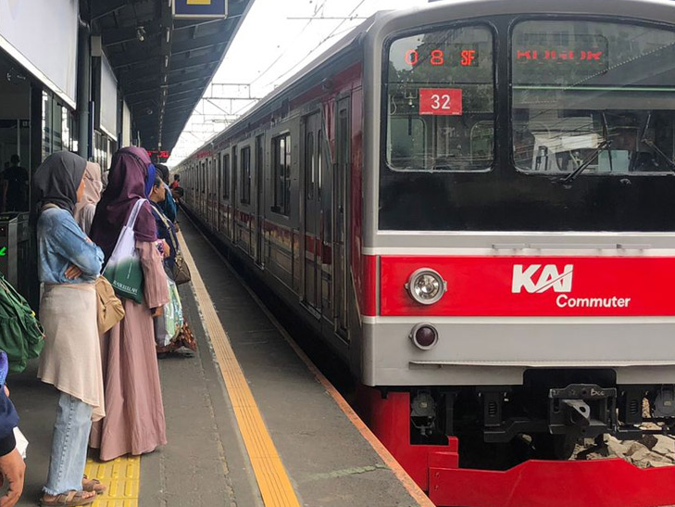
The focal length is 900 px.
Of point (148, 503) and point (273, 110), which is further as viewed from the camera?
point (273, 110)

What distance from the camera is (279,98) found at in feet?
28.5

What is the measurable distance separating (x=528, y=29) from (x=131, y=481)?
325cm

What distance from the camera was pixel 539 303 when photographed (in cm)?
501

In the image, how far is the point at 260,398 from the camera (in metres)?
6.23

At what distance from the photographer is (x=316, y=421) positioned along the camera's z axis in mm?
5678

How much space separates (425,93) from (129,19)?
10871 mm

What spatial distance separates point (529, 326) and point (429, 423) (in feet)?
2.92

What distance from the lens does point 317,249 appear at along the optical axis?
6.95 metres

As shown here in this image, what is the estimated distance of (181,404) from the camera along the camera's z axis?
6.00 metres

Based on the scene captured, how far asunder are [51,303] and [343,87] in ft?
8.49

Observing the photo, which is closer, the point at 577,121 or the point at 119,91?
the point at 577,121

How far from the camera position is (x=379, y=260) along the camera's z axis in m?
4.97

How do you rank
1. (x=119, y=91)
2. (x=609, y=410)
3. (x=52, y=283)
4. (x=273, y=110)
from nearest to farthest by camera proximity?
1. (x=52, y=283)
2. (x=609, y=410)
3. (x=273, y=110)
4. (x=119, y=91)

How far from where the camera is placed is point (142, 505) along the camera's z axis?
13.6 ft

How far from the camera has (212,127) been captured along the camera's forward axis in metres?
53.5

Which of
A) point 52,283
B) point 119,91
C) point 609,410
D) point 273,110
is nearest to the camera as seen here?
point 52,283

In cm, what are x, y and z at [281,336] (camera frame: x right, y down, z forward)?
(-55, 81, 878)

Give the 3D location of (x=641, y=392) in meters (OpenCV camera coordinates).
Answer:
(1.72, 0.79, 5.25)

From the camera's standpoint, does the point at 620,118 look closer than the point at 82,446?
No

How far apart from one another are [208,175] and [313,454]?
1515 centimetres

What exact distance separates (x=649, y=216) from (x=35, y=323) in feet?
11.5

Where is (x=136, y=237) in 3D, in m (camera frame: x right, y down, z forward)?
(-1.06, -0.08, 4.71)
